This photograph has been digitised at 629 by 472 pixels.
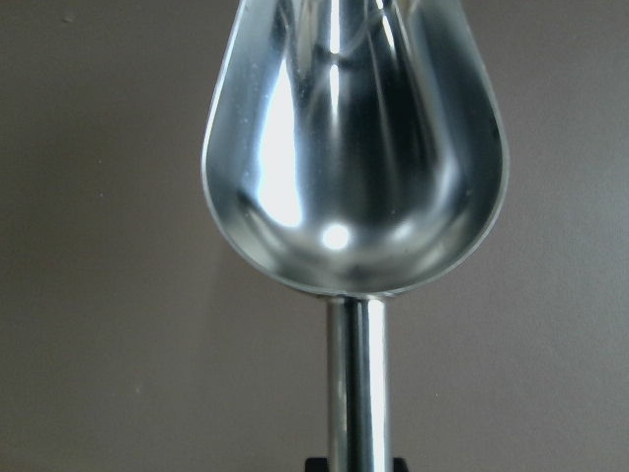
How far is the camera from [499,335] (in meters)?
0.253

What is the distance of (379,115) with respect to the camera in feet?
0.530

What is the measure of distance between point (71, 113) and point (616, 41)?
327mm

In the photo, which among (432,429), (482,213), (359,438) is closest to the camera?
(359,438)

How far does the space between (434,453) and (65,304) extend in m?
0.224

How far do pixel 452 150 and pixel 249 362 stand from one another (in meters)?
0.161

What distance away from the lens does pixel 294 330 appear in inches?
10.14

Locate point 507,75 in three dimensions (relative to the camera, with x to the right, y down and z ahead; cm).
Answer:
(11.3, -9.4, 26.7)

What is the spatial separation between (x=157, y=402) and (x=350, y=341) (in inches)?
7.56

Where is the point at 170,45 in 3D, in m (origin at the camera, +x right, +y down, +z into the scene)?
(-0.087, -0.115, 0.276)

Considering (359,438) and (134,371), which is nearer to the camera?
(359,438)

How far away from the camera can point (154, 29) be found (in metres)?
0.278

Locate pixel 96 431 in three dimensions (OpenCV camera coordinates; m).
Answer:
(-0.122, 0.109, 0.256)

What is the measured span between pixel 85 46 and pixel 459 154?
23.8 cm

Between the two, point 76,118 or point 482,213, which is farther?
point 76,118

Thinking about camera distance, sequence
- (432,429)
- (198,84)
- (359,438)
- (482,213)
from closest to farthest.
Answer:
(359,438) < (482,213) < (432,429) < (198,84)

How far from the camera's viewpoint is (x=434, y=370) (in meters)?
0.253

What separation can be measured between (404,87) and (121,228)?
0.183m

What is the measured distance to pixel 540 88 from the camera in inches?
10.47

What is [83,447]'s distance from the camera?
0.837ft

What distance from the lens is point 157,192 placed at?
0.879ft

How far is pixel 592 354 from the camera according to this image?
9.87 inches
